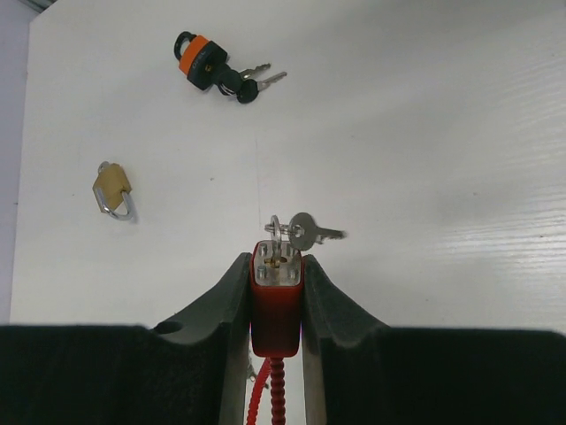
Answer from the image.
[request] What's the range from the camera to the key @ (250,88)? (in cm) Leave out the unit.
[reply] 32.5
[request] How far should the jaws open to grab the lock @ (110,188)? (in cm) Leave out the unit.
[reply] 4.4
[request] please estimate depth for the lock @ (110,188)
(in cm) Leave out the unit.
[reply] 40.0
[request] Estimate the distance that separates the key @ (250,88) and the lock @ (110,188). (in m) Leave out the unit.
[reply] 0.206
